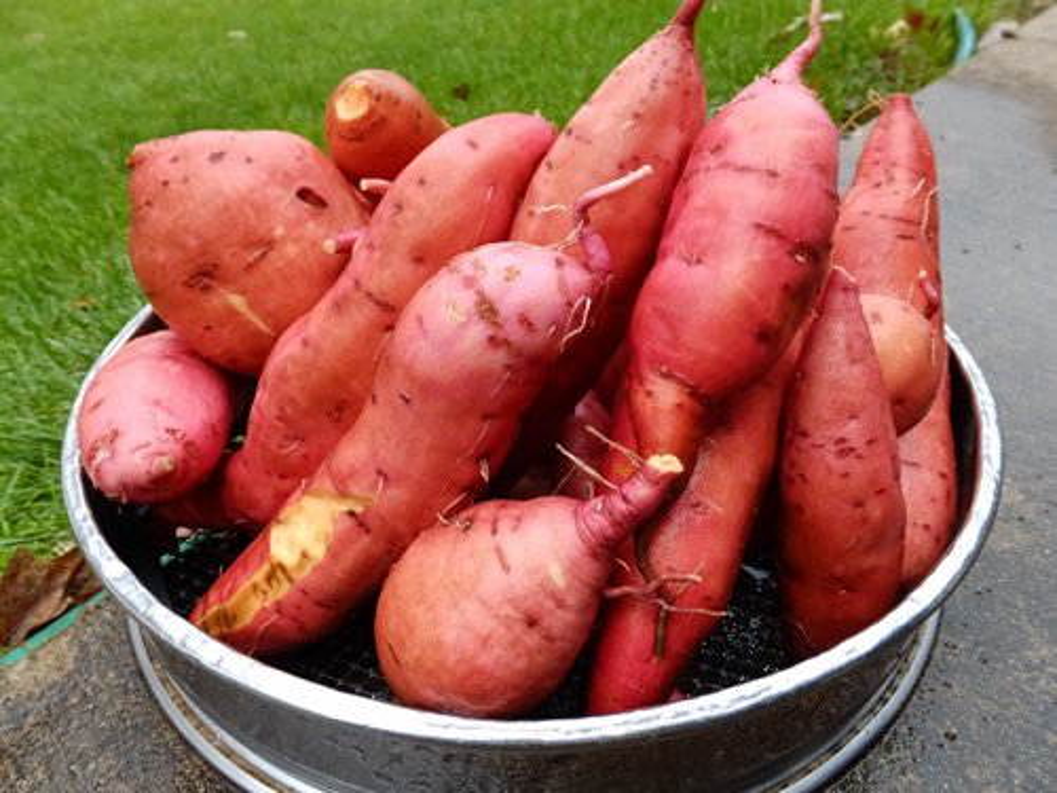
[INFO] the small potato at (155, 419) aperture needed (mm): 52
[INFO] viewer distance to the sweet potato at (910, 275) (mm): 598
[INFO] the small potato at (155, 419) z distance from camera (mm): 565
[INFO] the sweet potato at (910, 275) span (mm): 176
